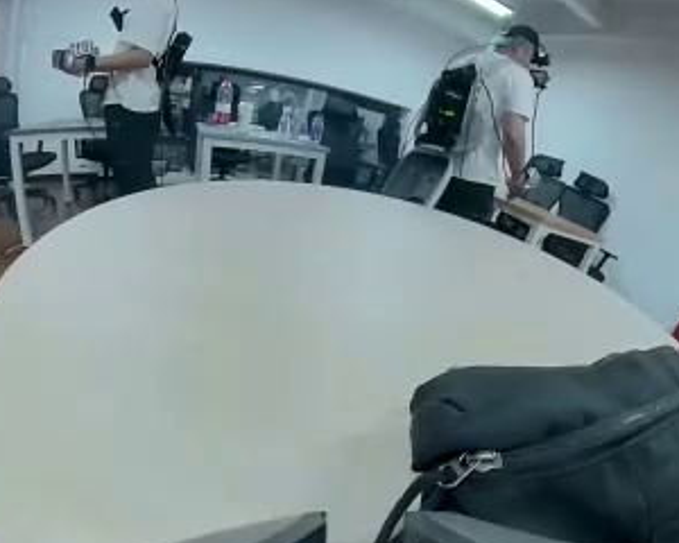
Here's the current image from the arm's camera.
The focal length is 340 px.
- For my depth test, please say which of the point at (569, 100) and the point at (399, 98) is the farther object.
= point at (399, 98)
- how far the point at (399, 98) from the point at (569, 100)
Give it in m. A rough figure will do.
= 2.0
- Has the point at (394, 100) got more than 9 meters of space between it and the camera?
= No.
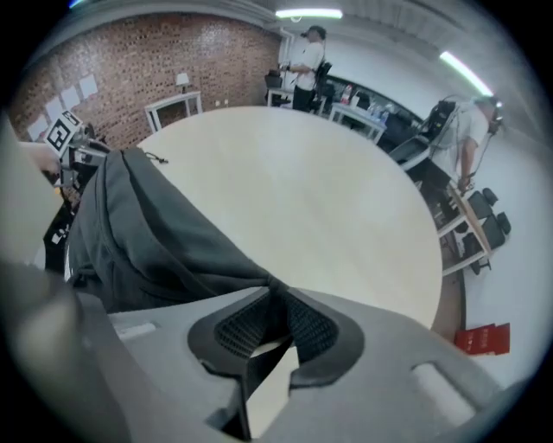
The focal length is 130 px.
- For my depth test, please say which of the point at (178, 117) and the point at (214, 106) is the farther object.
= point at (214, 106)
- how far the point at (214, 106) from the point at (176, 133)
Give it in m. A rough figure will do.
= 3.1
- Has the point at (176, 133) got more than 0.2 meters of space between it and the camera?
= Yes.
